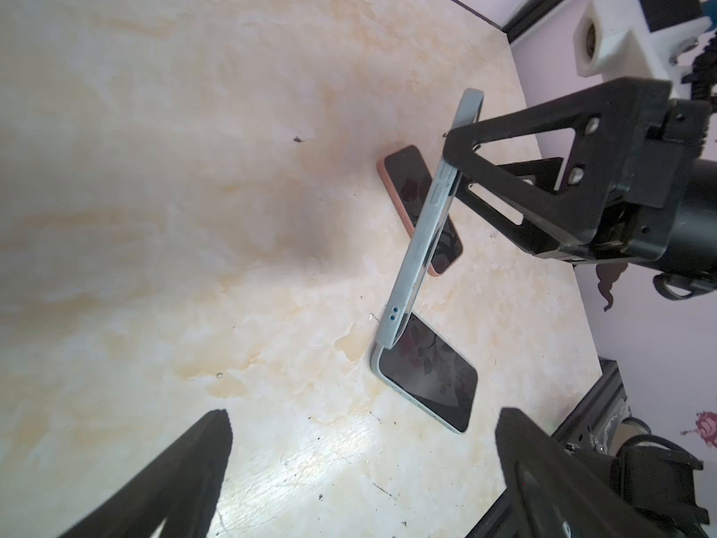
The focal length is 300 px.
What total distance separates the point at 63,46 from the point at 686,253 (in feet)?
1.271

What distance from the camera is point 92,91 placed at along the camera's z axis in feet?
0.672

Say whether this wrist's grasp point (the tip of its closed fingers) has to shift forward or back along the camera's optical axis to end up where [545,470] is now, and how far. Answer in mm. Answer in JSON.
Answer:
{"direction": "back", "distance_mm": 19}

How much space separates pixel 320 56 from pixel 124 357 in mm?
321

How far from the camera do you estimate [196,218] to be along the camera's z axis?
0.230 metres

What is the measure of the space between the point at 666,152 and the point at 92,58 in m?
0.341

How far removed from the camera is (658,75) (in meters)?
0.150

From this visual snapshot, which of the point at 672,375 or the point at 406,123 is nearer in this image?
the point at 406,123

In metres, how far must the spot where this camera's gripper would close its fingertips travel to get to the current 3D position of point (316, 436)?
0.183

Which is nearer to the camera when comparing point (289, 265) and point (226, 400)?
point (226, 400)

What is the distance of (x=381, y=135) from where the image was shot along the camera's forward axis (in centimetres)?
35.9

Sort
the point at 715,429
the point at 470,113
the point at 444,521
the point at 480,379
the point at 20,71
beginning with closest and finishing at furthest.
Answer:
1. the point at 470,113
2. the point at 20,71
3. the point at 444,521
4. the point at 480,379
5. the point at 715,429

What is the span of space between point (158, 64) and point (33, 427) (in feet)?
0.783

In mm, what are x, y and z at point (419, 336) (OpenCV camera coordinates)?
(66, 66, 325)

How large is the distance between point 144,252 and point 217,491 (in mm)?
176

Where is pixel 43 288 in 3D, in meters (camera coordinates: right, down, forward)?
(-0.184, 0.010, 0.179)

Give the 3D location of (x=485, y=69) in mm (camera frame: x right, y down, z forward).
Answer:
(242, -354, 550)

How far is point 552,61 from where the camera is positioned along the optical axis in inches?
25.38

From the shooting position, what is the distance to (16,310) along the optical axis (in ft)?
0.562

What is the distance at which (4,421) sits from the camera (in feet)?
0.537

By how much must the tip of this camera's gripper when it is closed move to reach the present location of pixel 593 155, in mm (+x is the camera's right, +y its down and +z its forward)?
(100, -92, 29)

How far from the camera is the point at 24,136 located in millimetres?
183

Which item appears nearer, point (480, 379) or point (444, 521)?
point (444, 521)

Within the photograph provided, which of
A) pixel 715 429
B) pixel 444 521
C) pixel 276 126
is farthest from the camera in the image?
pixel 715 429

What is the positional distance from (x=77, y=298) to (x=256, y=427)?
140mm

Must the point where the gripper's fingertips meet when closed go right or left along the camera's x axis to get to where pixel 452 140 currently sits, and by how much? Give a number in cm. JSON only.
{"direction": "right", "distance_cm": 5.0}

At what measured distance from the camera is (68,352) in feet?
0.592
